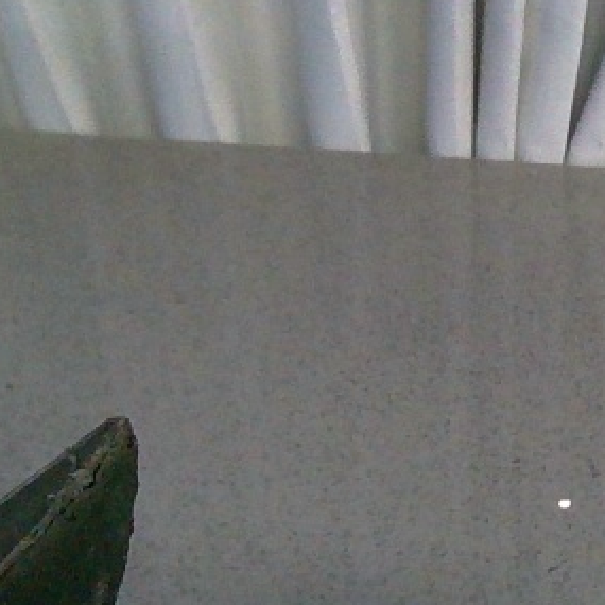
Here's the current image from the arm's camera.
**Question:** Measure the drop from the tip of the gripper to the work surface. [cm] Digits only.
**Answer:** 22.5

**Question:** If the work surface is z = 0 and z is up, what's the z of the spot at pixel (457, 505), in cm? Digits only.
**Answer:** 0.0

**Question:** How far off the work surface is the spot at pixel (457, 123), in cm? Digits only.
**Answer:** 3.1

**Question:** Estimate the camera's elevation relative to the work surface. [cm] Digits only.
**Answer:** 29.8

